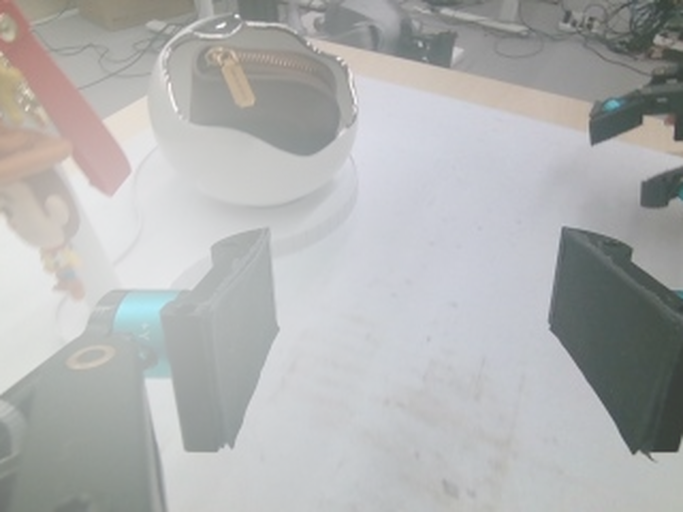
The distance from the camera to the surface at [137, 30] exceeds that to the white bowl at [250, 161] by 190 cm.
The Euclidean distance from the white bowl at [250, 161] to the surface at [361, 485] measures 18 cm.
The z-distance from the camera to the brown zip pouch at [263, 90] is 24 cm.
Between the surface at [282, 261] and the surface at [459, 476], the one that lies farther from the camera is the surface at [282, 261].
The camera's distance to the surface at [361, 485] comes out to 21 cm.
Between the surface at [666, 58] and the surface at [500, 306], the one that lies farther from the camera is the surface at [666, 58].
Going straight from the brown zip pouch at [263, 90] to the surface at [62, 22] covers 254 cm.
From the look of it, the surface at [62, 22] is 222 cm from the camera.
